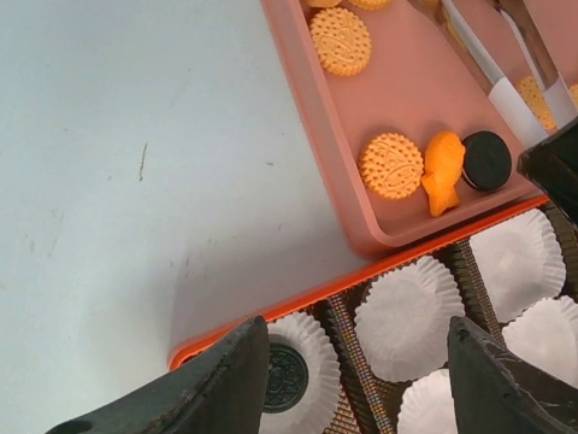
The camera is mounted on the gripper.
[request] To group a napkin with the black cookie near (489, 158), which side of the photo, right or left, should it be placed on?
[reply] Right
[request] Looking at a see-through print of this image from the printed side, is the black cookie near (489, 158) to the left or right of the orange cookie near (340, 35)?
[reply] Right
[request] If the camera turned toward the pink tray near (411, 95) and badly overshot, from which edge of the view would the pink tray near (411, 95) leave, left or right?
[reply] Left
